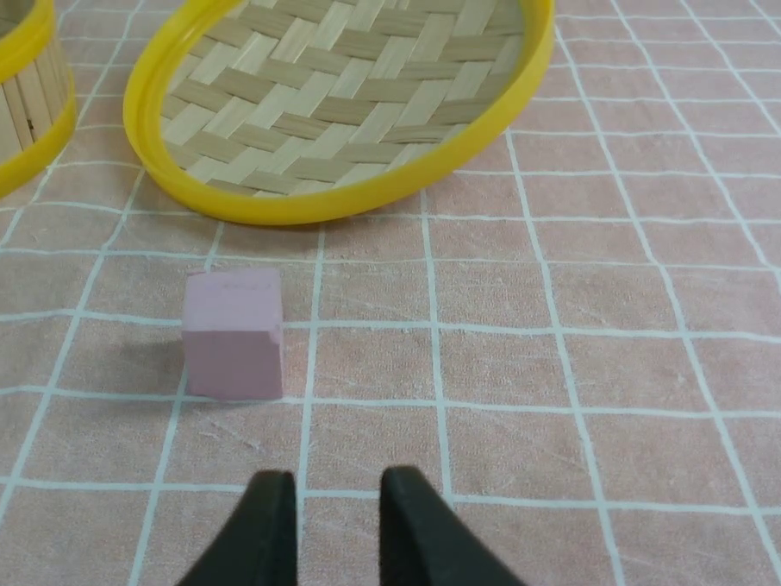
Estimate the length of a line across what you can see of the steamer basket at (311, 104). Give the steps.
Actual span ≈ 20.6 cm
Opposite edges: (124, 112), (518, 112)
Span in pixels = 518 − 124 = 394 px
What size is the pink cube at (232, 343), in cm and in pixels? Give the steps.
Actual span ≈ 4.8 cm
Opposite edges: (232, 270), (233, 400)
Span in pixels = √((233 − 232)² + (400 − 270)²) = 130 px
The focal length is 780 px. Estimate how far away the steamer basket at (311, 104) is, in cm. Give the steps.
Distance from the camera = focal length × actual span ÷ span in pixels = 780 × 20.6 ÷ 394 = 40.8 cm
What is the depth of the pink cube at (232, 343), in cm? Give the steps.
Distance from the camera = focal length × actual span ÷ span in pixels = 780 × 4.8 ÷ 130 = 28.8 cm
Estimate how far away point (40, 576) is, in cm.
24.0
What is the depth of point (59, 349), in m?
0.31
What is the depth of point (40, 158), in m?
0.41
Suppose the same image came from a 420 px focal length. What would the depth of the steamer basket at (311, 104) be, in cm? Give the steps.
Distance from the camera = focal length × actual span ÷ span in pixels = 420 × 20.6 ÷ 394 = 22.0 cm
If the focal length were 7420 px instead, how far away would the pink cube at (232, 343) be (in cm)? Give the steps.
Distance from the camera = focal length × actual span ÷ span in pixels = 7420 × 4.8 ÷ 130 = 274.0 cm
